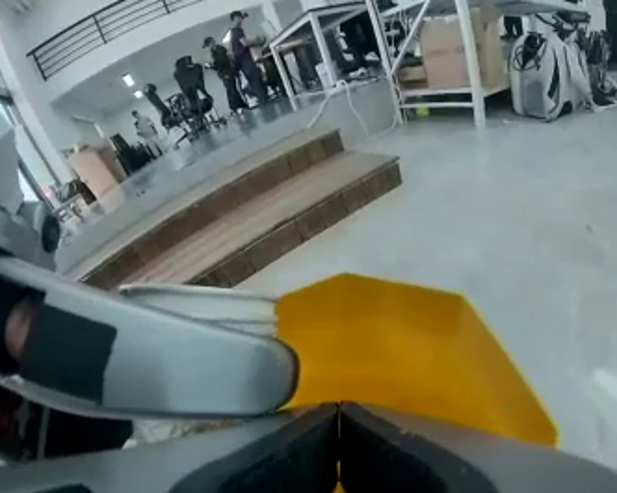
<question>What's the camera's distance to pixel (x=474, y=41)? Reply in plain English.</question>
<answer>In this image, the depth of pixel (x=474, y=41) is roughly 38.3in.</answer>
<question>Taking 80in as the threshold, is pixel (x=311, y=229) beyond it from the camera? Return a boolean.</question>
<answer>False</answer>
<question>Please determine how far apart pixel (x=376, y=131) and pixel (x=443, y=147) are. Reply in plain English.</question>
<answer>The estimated distance from pixel (x=443, y=147) to pixel (x=376, y=131) is 22.3in.</answer>
